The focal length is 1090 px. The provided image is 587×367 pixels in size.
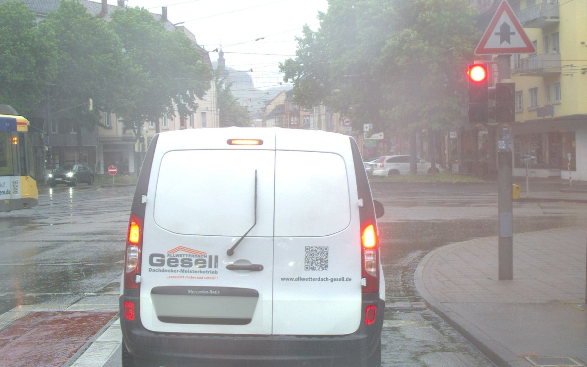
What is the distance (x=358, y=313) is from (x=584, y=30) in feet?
19.9

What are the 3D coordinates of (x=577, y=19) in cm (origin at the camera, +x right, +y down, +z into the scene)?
(306, -175, 1170)

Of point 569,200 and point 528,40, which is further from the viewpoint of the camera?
point 528,40

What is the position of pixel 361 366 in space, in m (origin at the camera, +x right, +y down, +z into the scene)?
(0.43, 1.14, 6.84)

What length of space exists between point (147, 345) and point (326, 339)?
1.13m

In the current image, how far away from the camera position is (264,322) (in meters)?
6.81

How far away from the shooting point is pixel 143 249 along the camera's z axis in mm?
6906

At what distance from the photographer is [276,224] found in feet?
22.5

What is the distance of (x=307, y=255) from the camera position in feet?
22.5

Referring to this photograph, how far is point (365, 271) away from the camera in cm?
686

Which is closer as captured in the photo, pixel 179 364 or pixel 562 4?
pixel 179 364

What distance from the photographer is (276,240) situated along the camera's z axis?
22.5ft

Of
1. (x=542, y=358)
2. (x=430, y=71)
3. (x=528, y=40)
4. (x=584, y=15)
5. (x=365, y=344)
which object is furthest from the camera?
(x=430, y=71)

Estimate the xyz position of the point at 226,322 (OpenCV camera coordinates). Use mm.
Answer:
(-423, 868, 6841)

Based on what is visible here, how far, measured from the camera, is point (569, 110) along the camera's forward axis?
1175 centimetres

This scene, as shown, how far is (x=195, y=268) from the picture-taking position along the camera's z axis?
6886mm

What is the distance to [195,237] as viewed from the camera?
687cm

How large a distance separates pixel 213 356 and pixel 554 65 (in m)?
6.36

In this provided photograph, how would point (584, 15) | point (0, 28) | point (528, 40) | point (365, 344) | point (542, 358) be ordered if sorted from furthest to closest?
point (0, 28) → point (528, 40) → point (584, 15) → point (542, 358) → point (365, 344)

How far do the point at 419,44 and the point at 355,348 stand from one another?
181ft

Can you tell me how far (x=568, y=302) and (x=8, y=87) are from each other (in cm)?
6964

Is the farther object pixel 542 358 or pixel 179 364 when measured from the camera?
pixel 542 358

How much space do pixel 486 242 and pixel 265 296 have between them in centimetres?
1427
